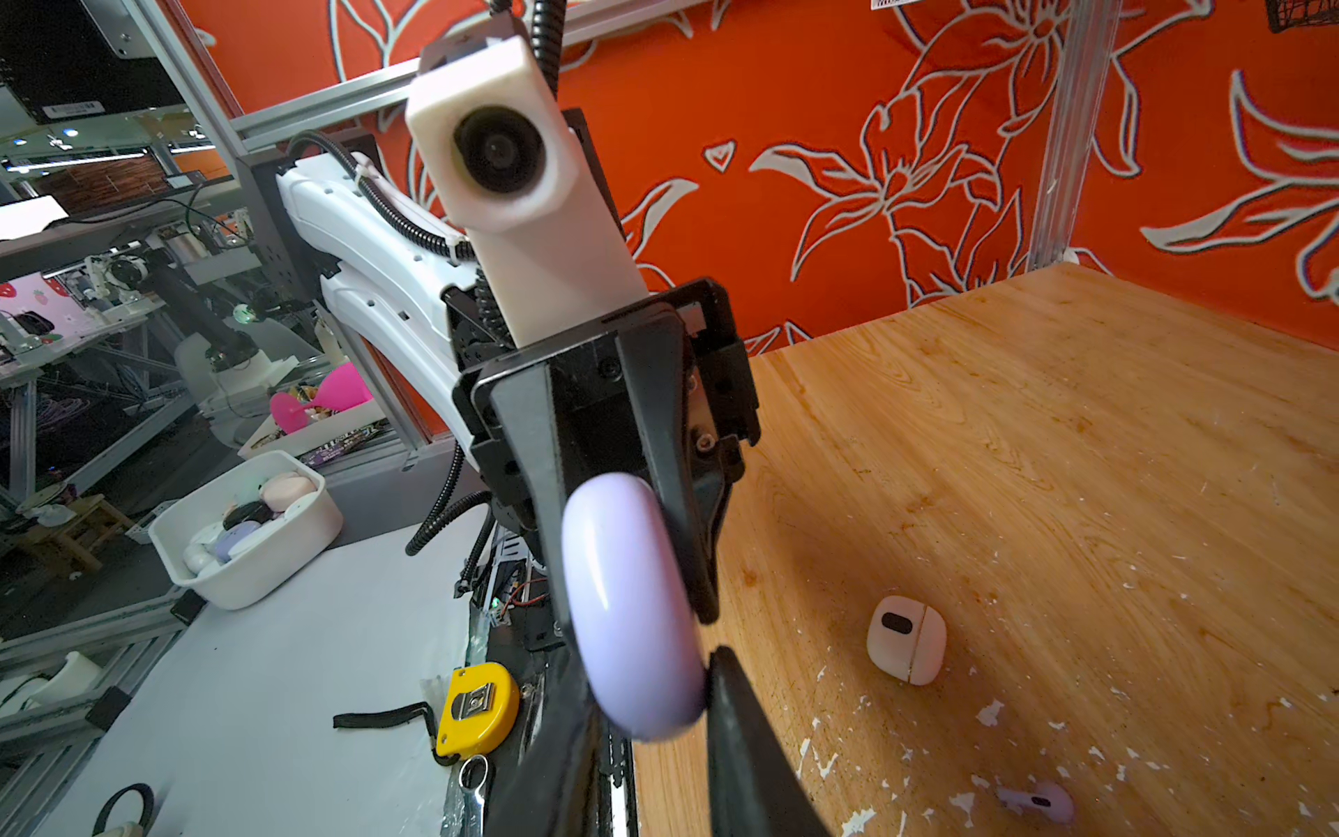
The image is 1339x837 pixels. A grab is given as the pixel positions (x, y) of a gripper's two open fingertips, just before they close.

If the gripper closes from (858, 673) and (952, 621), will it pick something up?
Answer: Yes

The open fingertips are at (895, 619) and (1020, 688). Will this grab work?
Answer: No

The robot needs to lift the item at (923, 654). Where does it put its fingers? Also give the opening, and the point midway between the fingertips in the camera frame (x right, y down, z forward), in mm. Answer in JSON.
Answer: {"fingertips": [[856, 626], [961, 671]], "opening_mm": 66, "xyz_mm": [176, 159, 327]}

